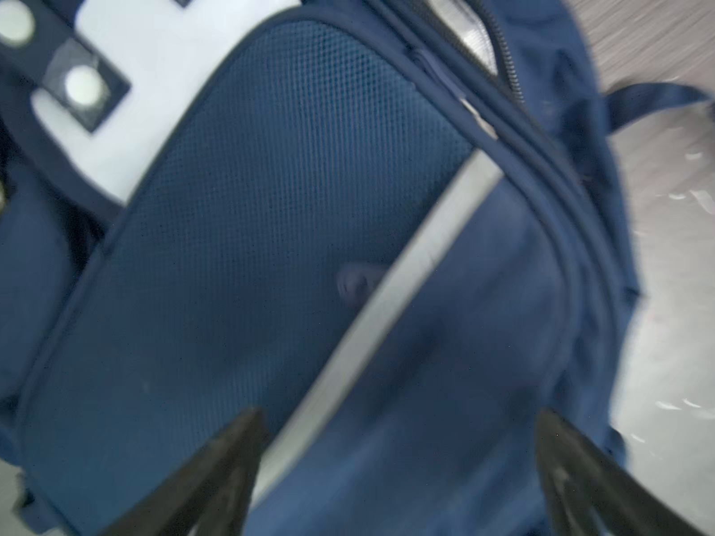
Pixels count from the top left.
Query: The spot at pixel (x=652, y=400) — depth? Tell me briefly.
Result: 161 mm from the camera.
Query: The spot at pixel (x=211, y=69) — depth? Tell me briefly.
Result: 128 mm from the camera.
Query: The spot at pixel (x=138, y=514) — depth? Tell me briefly.
Result: 64 mm from the camera.
Query: The spot at pixel (x=635, y=219) — depth? Tell me briefly.
Result: 152 mm from the camera.
Query: The spot at pixel (x=421, y=56) — depth? Tell me briefly.
Result: 94 mm from the camera.
Query: The spot at pixel (x=219, y=404) — depth? Tell me briefly.
Result: 130 mm from the camera.
